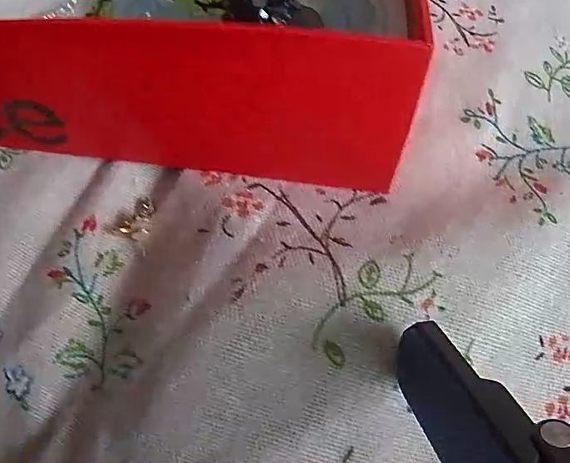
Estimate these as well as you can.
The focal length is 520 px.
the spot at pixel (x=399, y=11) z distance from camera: 13 cm
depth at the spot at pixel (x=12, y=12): 14 cm
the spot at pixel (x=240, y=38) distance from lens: 10 cm
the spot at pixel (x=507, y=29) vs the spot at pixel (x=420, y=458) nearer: the spot at pixel (x=420, y=458)
